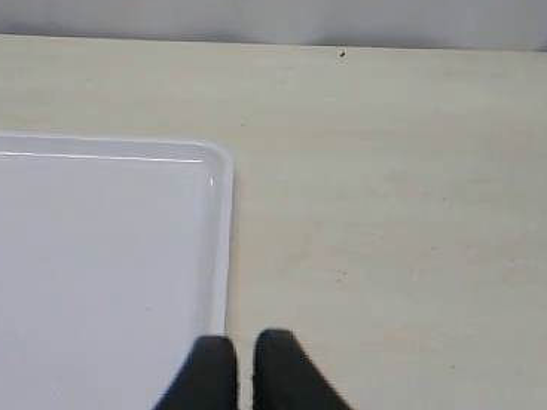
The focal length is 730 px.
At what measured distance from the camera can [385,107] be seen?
632mm

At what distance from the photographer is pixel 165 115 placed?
0.593 meters

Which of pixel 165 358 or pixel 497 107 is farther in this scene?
pixel 497 107

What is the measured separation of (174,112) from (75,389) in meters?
0.300

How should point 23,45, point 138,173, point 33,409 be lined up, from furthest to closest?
1. point 23,45
2. point 138,173
3. point 33,409

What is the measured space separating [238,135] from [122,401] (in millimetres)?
275

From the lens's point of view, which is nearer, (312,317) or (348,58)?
(312,317)

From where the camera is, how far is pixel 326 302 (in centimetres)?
42.1

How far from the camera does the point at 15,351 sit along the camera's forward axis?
36.6 centimetres

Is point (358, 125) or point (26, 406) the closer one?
point (26, 406)

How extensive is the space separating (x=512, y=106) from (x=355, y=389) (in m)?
0.371

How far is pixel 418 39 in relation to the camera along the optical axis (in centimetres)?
73.1

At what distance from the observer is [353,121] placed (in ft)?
1.991

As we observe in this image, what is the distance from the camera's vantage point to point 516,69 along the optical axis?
0.718 m

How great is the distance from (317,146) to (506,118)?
0.173 m

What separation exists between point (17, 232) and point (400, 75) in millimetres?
394

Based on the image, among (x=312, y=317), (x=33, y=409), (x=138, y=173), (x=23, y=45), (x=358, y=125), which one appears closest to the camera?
(x=33, y=409)

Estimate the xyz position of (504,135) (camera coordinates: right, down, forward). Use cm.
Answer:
(18.3, -5.5, 60.4)

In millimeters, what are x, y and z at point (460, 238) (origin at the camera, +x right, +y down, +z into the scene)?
(119, 22, 483)

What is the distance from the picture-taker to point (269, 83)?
25.86 inches

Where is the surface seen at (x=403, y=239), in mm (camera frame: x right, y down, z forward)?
(83, 22, 477)

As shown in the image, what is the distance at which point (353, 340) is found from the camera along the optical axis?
39.7 cm

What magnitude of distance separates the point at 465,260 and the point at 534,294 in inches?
1.71
